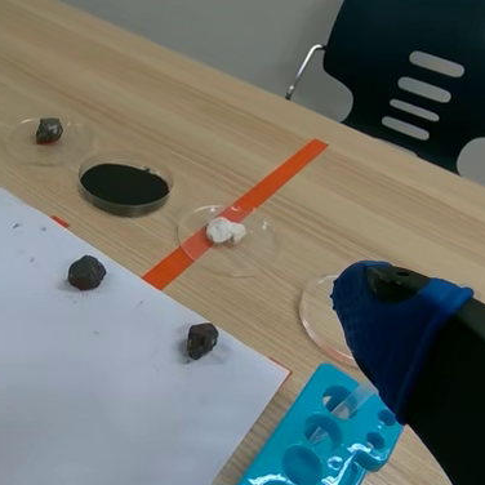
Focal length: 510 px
Query: which is wider irl, the petri dish located at <244, 258> or the dark stone located at <87, 274>?
Result: The petri dish
Query: The dark stone located at <87, 274> stays put; if you carried the orange tape located at <178, 261> there, would you move it right or left across the image?
Result: Left
Query: To get the petri dish located at <244, 258> over to the dark stone located at <87, 274>, would it have to go right or left in the image?
Result: Left
